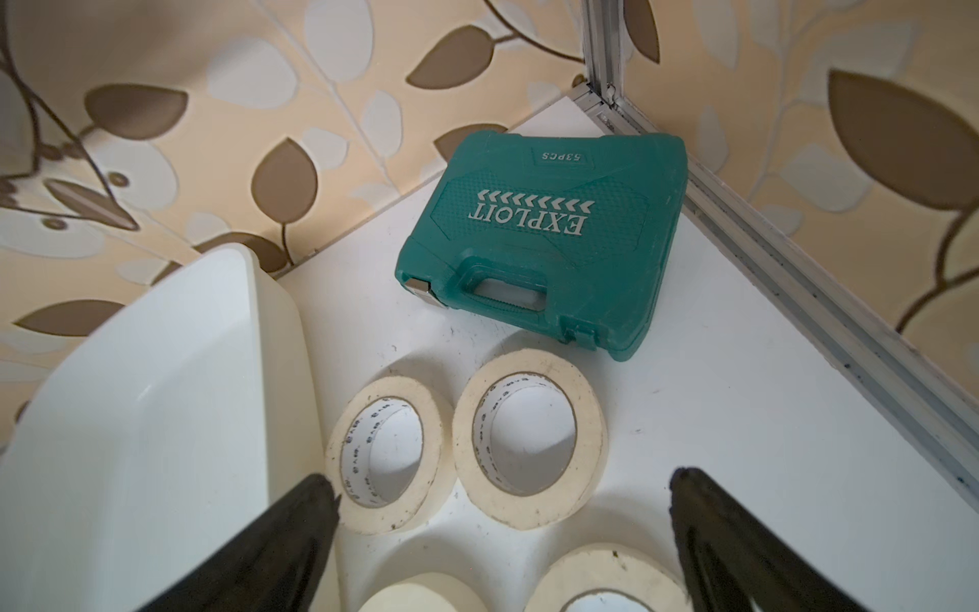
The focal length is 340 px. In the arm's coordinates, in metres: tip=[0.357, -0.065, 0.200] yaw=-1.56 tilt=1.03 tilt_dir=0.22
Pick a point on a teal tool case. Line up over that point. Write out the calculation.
Teal tool case: pixel (552, 215)
Where the gripper would land: (575, 509)
Gap right in the picture ≈ 0.007 m (measured parallel to the ground, though from here the point appears left of the landing spot)
Gap up in the picture ≈ 0.212 m
Picture right, in the arm's axes = (cos(yaw), sin(yaw)) = (cos(-1.56), sin(-1.56)) = (0.011, -1.000)
Picture up, in the arm's axes = (-sin(yaw), cos(yaw)) = (1.000, 0.011)
Move = gap right · picture right + gap up · picture up = 0.007 · (0.011, -1.000) + 0.212 · (1.000, 0.011) = (0.212, -0.005) m
Target = tip + move = (0.357, -0.065) + (0.212, -0.005) = (0.569, -0.070) m
Distance to move = √(0.212² + (-0.005)²) = 0.212 m
Lined up to begin with (within 0.02 m)? 0.212 ≥ 0.02, so no
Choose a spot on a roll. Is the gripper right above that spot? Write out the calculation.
Roll: pixel (525, 368)
Where the gripper would land: (575, 509)
Gap right in the picture ≈ -0.028 m
Gap up in the picture ≈ 0.090 m
Picture right, in the arm's axes = (cos(yaw), sin(yaw)) = (cos(-1.56), sin(-1.56)) = (0.011, -1.000)
Picture up, in the arm's axes = (-sin(yaw), cos(yaw)) = (1.000, 0.011)
Move = gap right · picture right + gap up · picture up = -0.028 · (0.011, -1.000) + 0.090 · (1.000, 0.011) = (0.090, 0.029) m
Target = tip + move = (0.357, -0.065) + (0.090, 0.029) = (0.447, -0.036) m
Distance to move = √(0.090² + 0.029²) = 0.095 m
Lined up (within 0.02 m)? 0.095 ≥ 0.02, so no
